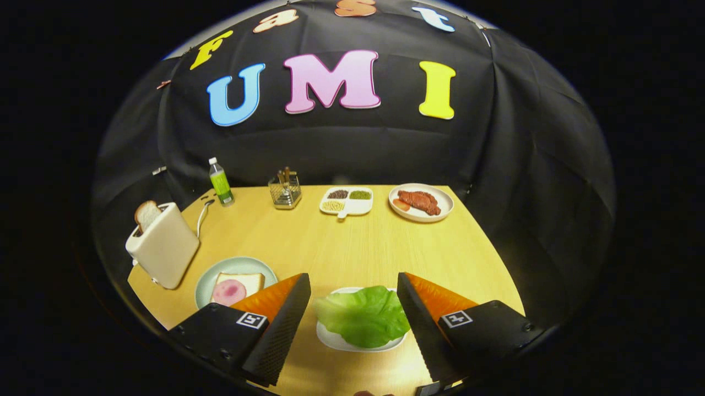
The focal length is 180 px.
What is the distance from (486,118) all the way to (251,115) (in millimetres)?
991

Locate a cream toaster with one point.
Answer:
(166, 245)

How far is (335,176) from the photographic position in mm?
727

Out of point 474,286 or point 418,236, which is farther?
point 418,236

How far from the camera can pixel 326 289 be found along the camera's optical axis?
0.286 meters

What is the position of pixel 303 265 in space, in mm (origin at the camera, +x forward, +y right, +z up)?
(340, -109, -142)

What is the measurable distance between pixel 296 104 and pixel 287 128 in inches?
4.59

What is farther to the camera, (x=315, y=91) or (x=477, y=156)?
(x=477, y=156)

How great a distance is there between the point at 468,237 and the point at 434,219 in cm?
10.8

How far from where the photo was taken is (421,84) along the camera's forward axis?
49.1 cm

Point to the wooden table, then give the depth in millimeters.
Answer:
(341, 248), 390 millimeters

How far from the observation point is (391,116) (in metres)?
0.578

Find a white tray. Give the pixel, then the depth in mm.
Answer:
[330,338], 182 mm

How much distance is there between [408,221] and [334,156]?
40.7 cm

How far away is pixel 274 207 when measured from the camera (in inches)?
22.60

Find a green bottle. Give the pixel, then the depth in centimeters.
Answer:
(221, 182), 53.0 centimeters

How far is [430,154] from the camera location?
661mm

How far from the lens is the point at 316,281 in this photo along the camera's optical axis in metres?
0.303

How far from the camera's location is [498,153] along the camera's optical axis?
1.834ft

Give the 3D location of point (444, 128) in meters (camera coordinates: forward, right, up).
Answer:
(0.594, 0.342, 0.346)

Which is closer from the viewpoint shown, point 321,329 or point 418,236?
point 321,329

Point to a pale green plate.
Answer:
[206,283]
